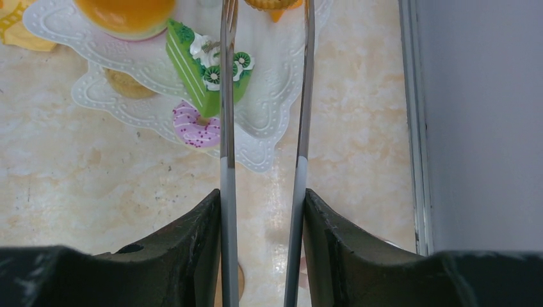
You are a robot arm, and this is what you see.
The vertical direction in the picture that takes the orange round pastry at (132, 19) to the round beige toy biscuit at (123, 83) is down.
Direction to move the gripper sideways, toward the orange round pastry: left.
With respect to the fingertips, the round beige toy biscuit shows up on the left side of the frame.
depth from camera, the orange round pastry vs the round beige toy biscuit: closer
